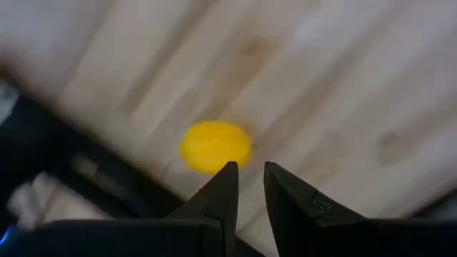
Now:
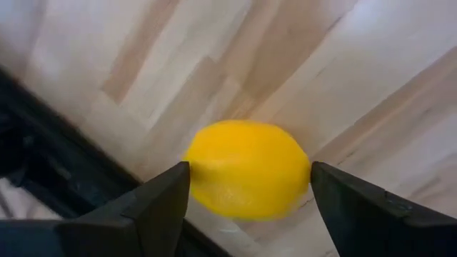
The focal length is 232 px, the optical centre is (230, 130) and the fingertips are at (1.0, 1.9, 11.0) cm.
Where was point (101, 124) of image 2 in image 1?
[116, 131]
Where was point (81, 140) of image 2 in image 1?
[101, 143]
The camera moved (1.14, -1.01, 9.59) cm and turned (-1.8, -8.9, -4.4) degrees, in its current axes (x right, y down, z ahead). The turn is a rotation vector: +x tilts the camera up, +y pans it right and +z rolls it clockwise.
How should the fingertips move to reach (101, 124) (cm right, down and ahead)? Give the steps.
In image 1: (116, 131)
Lens distortion: small
With the camera's turn undone = (116, 131) rotated by (1.8, 8.9, 4.4) degrees = (158, 117)
Shift in x = 158 - 101 = 57 px
Pixels from centre = 158 - 230 = -72 px
Depth = (focal length * move right - pixels from centre * move ahead) / shift = (232 * 1.14 - (-72) * 9.59) / 57 = (264.48 - (-690.48)) / 57 = 954.96 / 57 = 16.8 cm
Right of the camera = (x - centre x) * depth / focal length = (101 - 230) * 16.8 / 232 = -9.3 cm
Down from the camera = (y - centre y) * depth / focal length = (124 - 130) * 16.8 / 232 = -0.4 cm
Offset = (right, down, depth) - fingertips = (-9.3, -0.4, 16.8) - (1.0, 1.9, 11.0) = (-10.3, -2.3, 5.8) cm
Between the fingers? no
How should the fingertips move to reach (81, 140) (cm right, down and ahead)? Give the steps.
In image 1: (101, 143)
Lens distortion: small
With the camera's turn undone = (101, 143) rotated by (1.8, 8.9, 4.4) degrees = (144, 127)
Shift in x = 144 - 81 = 63 px
Pixels from centre = 144 - 230 = -86 px
Depth = (focal length * move right - pixels from centre * move ahead) / shift = (232 * 1.14 - (-86) * 9.59) / 63 = (264.48 - (-824.74)) / 63 = 1089.22 / 63 = 17.3 cm
Right of the camera = (x - centre x) * depth / focal length = (81 - 230) * 17.3 / 232 = -11.1 cm
Down from the camera = (y - centre y) * depth / focal length = (140 - 130) * 17.3 / 232 = 0.7 cm
Offset = (right, down, depth) - fingertips = (-11.1, 0.7, 17.3) - (1.0, 1.9, 11.0) = (-12.1, -1.2, 6.3) cm
Between the fingers? no
